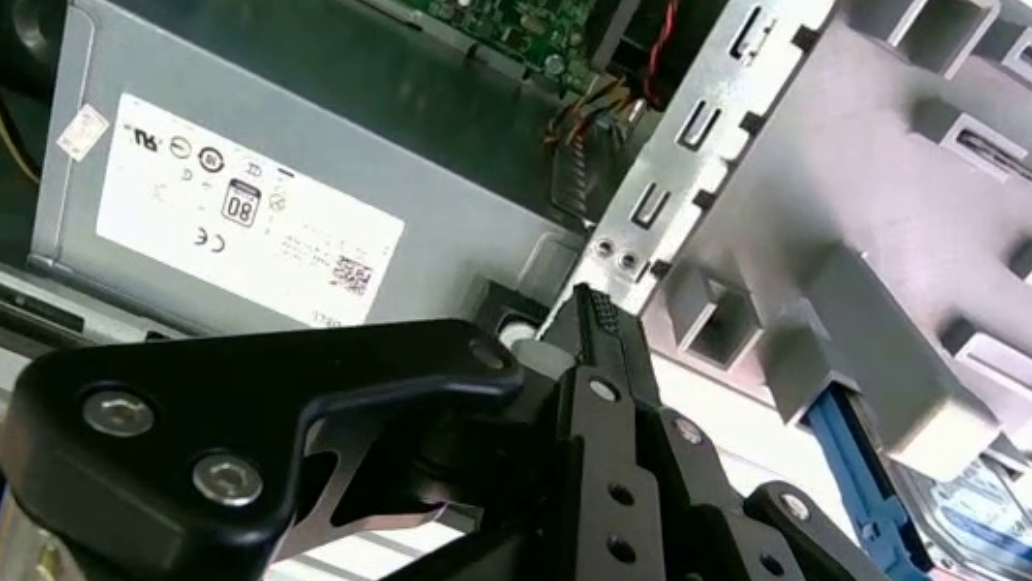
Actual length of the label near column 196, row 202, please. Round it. 8 centimetres
